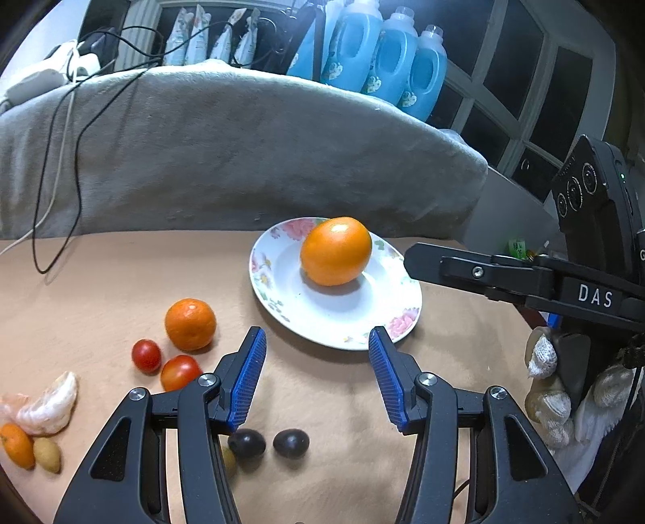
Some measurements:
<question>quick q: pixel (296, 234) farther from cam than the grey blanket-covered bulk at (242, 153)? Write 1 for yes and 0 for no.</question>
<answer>1</answer>
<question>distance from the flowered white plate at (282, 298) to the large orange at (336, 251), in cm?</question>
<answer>I'd say 6.4 cm.</answer>
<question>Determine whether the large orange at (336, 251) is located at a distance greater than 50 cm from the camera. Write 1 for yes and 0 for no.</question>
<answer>0</answer>
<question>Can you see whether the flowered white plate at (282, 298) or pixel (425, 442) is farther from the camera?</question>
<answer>Farther: the flowered white plate at (282, 298)</answer>
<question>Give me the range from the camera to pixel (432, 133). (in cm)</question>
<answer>It's about 27.8 cm away.</answer>
